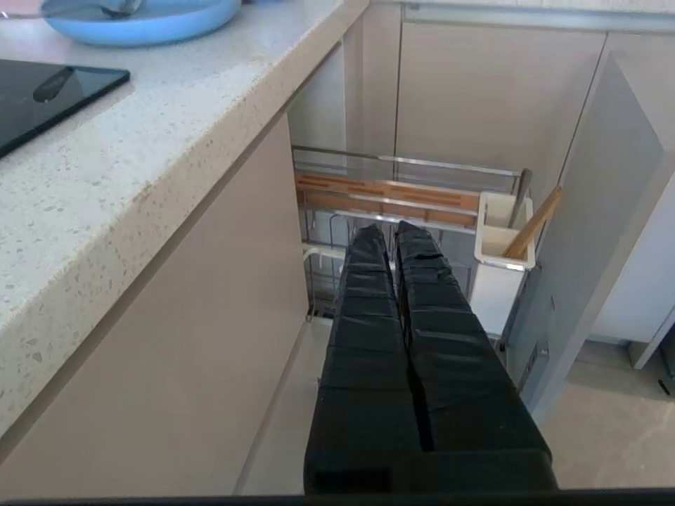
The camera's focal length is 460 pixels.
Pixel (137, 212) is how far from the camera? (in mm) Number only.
243

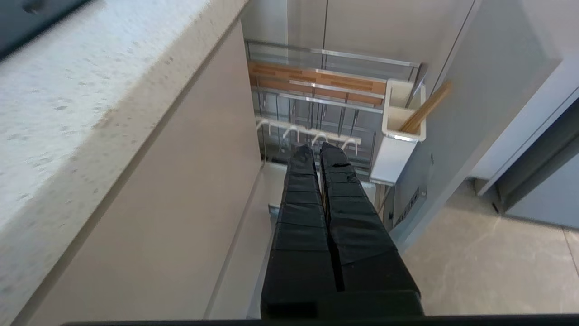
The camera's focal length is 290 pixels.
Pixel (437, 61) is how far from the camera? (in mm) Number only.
738

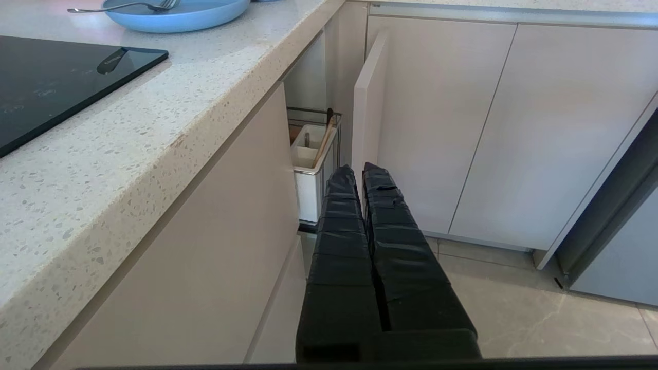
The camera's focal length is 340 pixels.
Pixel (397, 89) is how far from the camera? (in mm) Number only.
833

